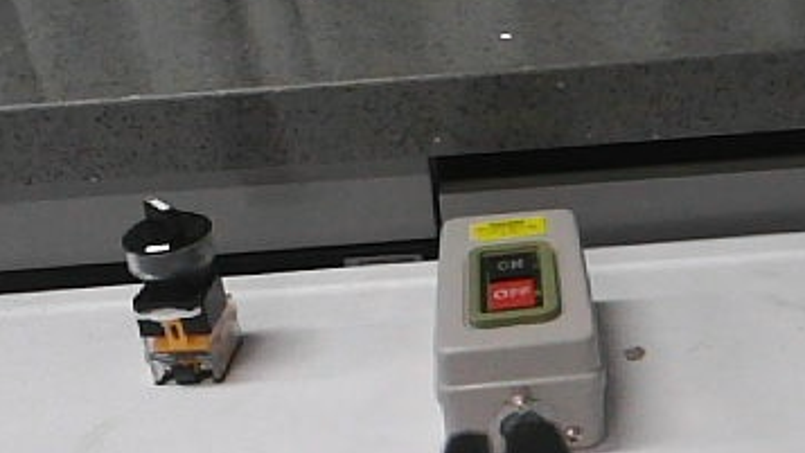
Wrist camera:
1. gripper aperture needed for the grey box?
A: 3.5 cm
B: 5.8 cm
B: 5.8 cm
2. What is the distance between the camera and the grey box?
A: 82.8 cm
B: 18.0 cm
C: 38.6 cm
C: 38.6 cm
